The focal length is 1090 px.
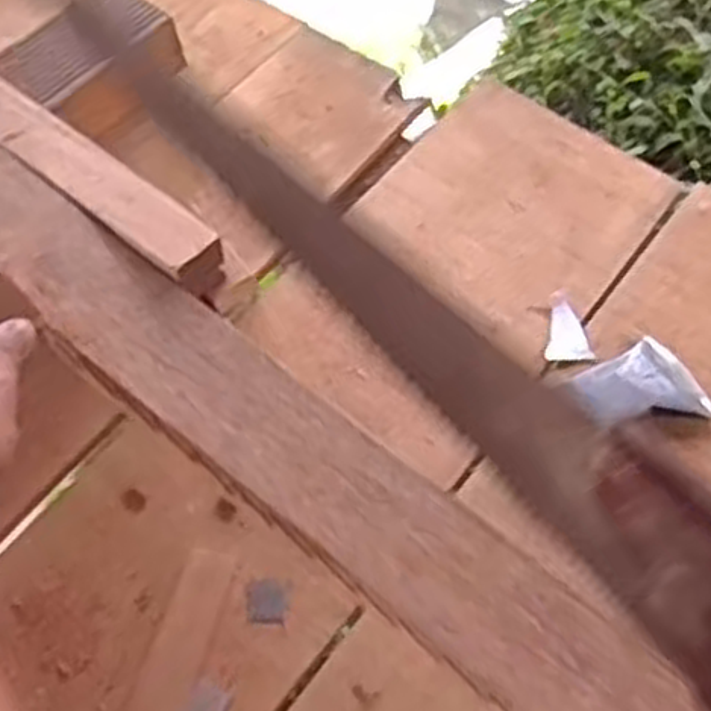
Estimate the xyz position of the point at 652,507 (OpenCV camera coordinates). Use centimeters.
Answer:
(9.4, 4.8, 34.4)

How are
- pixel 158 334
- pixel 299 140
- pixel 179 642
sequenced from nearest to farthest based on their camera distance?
pixel 158 334 → pixel 179 642 → pixel 299 140

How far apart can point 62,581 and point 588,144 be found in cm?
51.1

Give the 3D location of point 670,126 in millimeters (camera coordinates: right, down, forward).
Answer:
(616, -448, 2085)

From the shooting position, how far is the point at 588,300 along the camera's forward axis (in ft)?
2.546

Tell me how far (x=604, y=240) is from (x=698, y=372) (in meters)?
0.125

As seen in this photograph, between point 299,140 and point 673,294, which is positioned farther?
point 299,140

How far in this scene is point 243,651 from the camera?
648 mm

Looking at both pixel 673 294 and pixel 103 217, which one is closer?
pixel 103 217

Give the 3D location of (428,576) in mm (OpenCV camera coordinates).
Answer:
(33, 100, 499)

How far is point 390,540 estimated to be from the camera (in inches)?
19.96

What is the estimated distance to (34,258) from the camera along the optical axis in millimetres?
562

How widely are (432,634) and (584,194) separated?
0.446 metres

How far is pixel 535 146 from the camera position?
0.859m

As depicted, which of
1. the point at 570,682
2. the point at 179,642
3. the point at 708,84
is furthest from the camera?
the point at 708,84

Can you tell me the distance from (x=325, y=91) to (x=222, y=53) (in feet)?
0.322

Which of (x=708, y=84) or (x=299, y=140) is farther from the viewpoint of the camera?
(x=708, y=84)

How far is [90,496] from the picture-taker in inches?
26.87

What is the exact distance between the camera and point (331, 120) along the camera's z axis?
2.838 ft

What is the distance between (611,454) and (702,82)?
6.439ft

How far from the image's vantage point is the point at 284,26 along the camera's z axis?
0.906m

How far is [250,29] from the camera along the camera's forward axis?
911 mm

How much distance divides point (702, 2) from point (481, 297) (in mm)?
1658
